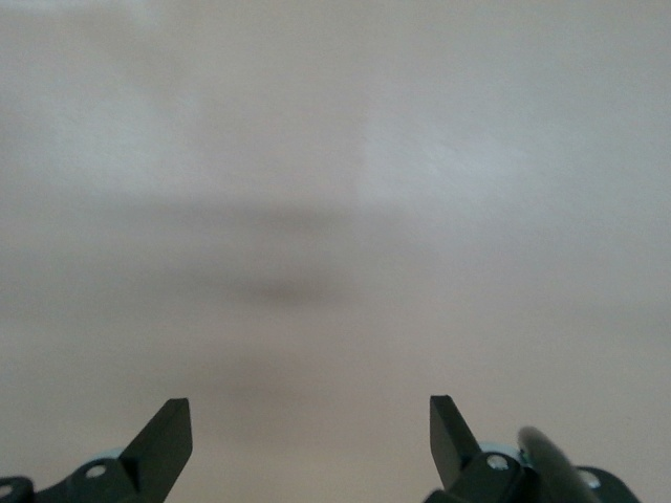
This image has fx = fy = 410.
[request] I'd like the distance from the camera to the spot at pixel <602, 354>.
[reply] I'd estimate 50.6cm.
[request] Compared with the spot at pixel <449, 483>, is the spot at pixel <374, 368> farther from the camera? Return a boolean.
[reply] True
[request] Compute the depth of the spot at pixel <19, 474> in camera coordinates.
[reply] It's 59.9cm away.
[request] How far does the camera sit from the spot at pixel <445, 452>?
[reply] 12.7cm.
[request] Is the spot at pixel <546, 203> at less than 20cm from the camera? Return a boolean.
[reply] False
